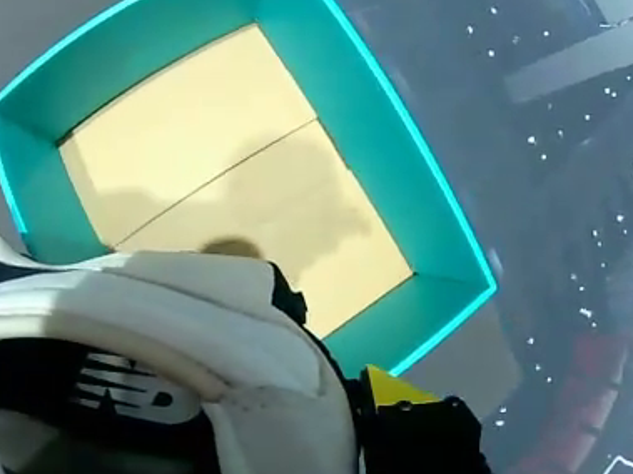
### How far off is the cardboard floor at (201, 176) from whoever took this picture? [centimeters] Leave out the unit.
35.2

### From this vantage point, how far off is the point at (543, 294)? [centimeters] Leave out the unit.
47.1

### the depth at the point at (605, 262)? [centimeters] Leave out the unit.
51.3

### Tell me if the point at (560, 286) is farther away than the point at (341, 121). Reply YES or NO.
YES

### Which is further into the scene, the point at (528, 404) or the point at (249, 2)?
point at (528, 404)

### Checking: how far is the point at (598, 274) from my camera right now? [centimeters] Leave out the unit.
50.8

### Based on this photo, what's the distance between the point at (605, 262) and the cardboard floor at (201, 176)? [centimeters] Leave out the unit.
70.1

